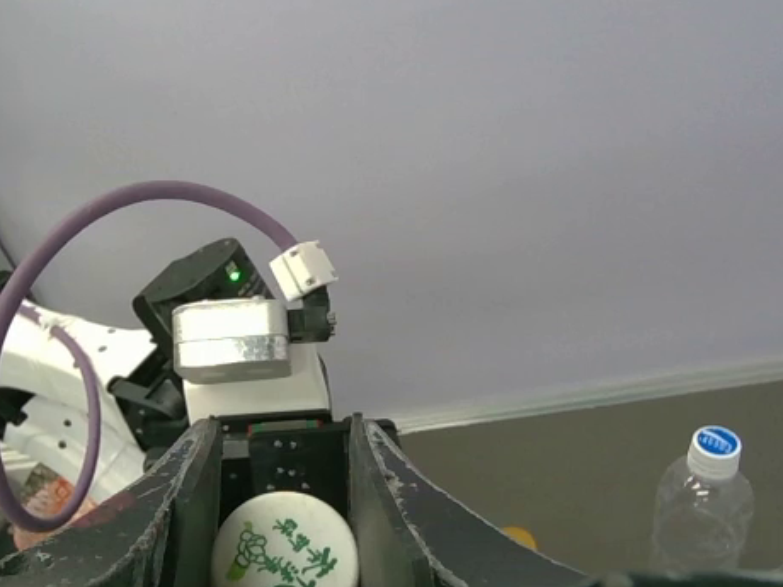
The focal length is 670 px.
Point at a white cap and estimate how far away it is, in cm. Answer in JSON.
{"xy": [285, 558], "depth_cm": 11.7}
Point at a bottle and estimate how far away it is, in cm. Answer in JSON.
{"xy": [705, 497], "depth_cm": 47.4}
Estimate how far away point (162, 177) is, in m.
0.705
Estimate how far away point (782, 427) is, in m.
0.696
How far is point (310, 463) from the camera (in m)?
0.269
